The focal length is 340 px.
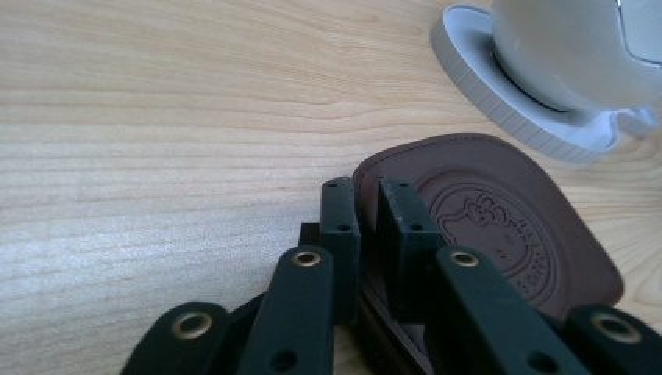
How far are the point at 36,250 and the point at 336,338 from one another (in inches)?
3.25

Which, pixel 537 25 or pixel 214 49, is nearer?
pixel 214 49

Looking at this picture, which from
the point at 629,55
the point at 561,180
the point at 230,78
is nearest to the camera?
the point at 230,78

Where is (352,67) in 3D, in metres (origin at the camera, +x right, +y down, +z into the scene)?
(0.012, -0.070, 0.196)

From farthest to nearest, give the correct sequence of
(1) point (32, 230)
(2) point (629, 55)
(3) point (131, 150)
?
(2) point (629, 55) > (3) point (131, 150) > (1) point (32, 230)

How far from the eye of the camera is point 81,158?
10.6 centimetres

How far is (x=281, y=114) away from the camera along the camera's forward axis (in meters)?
0.15

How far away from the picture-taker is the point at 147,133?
120 millimetres

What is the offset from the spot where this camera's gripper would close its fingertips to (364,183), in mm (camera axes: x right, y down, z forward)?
(3, -9, 12)

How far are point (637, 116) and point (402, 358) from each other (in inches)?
14.76

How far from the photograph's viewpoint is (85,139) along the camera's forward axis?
0.11m

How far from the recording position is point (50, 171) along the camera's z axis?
0.10 m

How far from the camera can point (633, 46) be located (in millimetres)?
181

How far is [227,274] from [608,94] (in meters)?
0.25

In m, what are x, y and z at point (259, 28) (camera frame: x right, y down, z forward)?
(-0.038, -0.086, 0.182)

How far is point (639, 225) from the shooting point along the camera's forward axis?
0.748 ft

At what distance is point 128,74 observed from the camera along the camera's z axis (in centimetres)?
13.1

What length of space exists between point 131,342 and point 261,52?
0.14 metres

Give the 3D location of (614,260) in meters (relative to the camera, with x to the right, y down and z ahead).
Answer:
(0.163, 0.042, 0.193)

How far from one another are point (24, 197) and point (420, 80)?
0.675 feet

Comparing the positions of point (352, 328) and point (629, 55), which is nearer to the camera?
point (352, 328)

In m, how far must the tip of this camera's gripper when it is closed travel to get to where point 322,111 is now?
0.07

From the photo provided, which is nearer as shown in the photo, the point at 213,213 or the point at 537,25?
the point at 213,213

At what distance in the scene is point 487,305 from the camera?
5.7 centimetres

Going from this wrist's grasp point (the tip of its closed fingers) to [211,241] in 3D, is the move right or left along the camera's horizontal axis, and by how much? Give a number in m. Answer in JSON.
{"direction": "left", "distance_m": 0.048}

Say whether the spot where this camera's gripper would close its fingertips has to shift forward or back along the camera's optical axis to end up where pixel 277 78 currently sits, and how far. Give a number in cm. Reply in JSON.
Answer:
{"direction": "forward", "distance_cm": 5.1}

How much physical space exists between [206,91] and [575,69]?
8.27 inches
